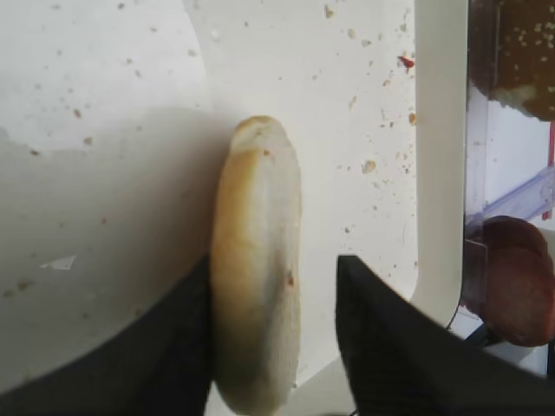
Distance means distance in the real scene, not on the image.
Please compute the straight-line distance between pixel (212, 16) and pixel (351, 351).
around 4.6 inches
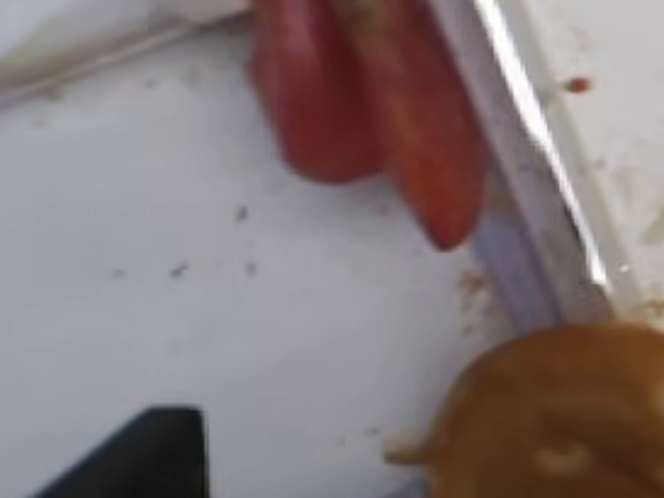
Please compute the straight-line distance between pixel (314, 414) and pixel (636, 142).
around 3.4 inches
